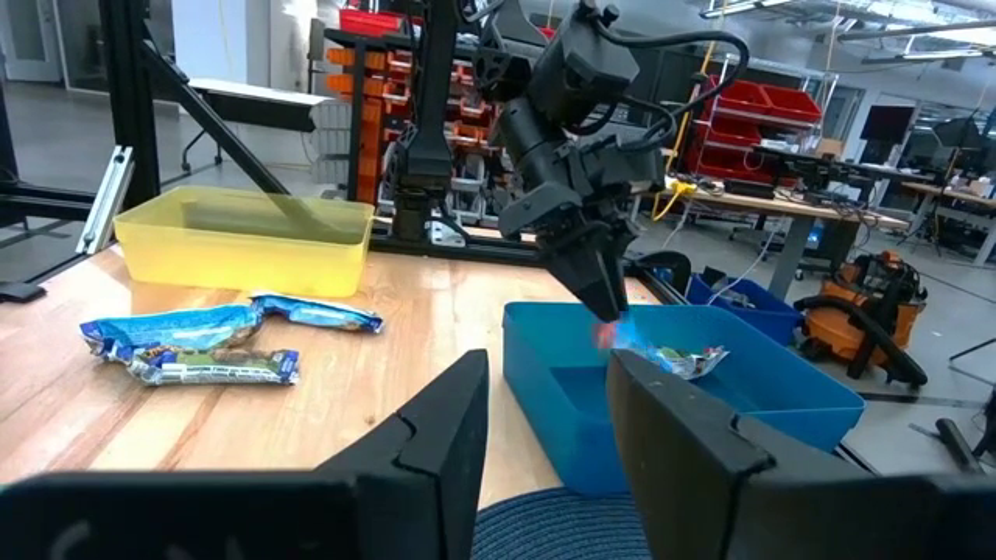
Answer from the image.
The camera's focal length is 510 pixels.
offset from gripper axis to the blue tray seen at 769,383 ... 0.242 metres right, then 0.202 metres down
